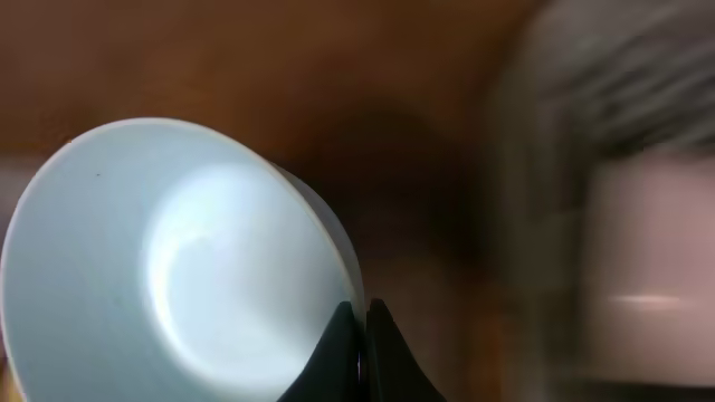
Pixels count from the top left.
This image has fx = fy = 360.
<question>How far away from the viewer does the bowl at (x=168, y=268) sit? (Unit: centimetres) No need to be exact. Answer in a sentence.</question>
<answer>The bowl at (x=168, y=268) appears at a camera distance of 14 cm.</answer>
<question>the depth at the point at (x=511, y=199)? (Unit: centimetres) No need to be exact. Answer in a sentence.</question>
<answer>The distance from the camera to the point at (x=511, y=199) is 29 cm.</answer>
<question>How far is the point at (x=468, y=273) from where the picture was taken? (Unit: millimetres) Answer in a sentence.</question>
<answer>The point at (x=468, y=273) appears at a camera distance of 270 mm.</answer>
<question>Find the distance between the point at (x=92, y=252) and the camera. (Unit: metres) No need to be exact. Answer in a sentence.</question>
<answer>From where the picture was taken, the point at (x=92, y=252) is about 0.13 m away.</answer>
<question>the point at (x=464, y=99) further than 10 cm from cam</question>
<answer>yes</answer>
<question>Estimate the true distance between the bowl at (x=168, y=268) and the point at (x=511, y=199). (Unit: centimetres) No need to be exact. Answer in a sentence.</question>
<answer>Measured point to point, the bowl at (x=168, y=268) and the point at (x=511, y=199) are 24 cm apart.</answer>
